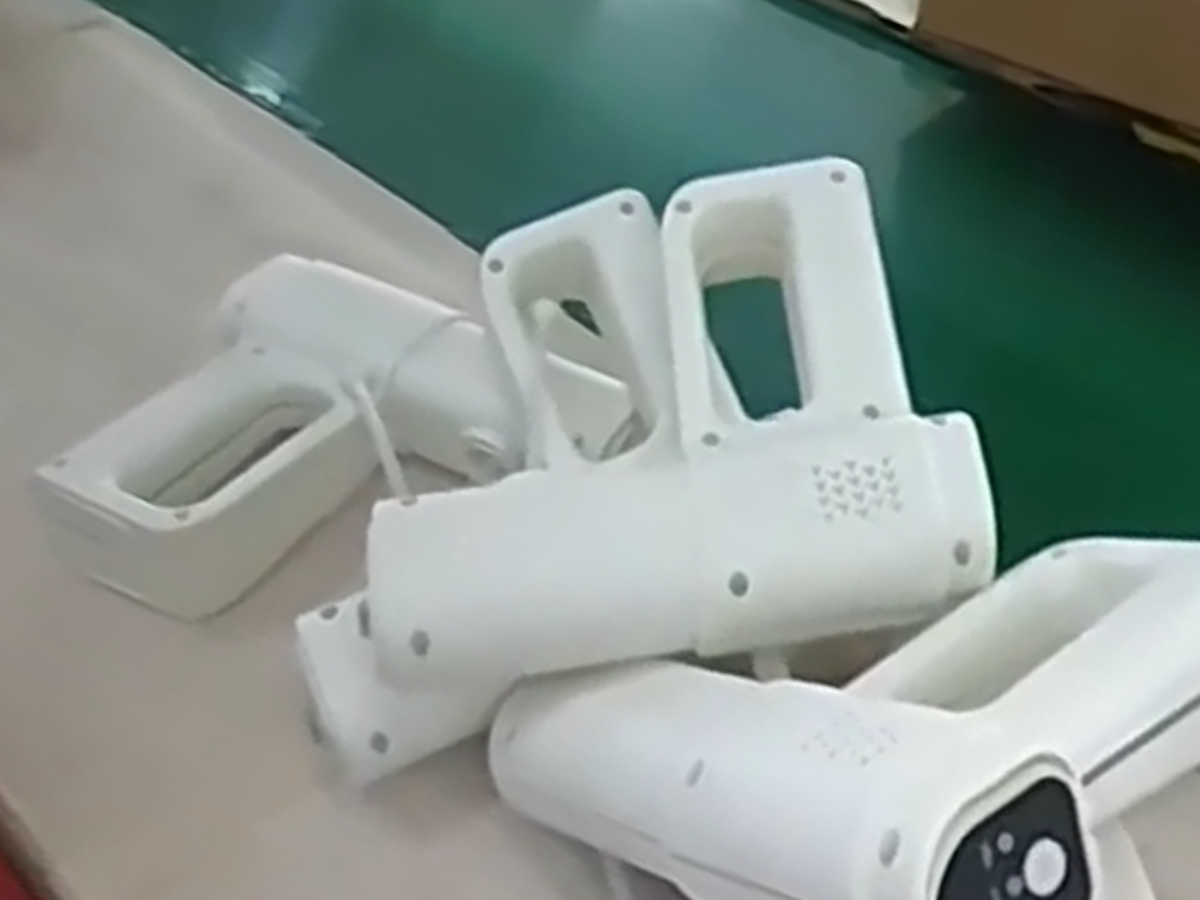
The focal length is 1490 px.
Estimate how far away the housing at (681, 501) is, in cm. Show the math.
Opposite edges: (372, 509), (994, 506)
Actual span: about 23.2 cm
Apparent span = sqrt((994 - 372)^2 + (509 - 506)^2) = 622 px
Depth = focal length * actual span / apparent span = 1490 * 23.2 / 622 = 55.6 cm
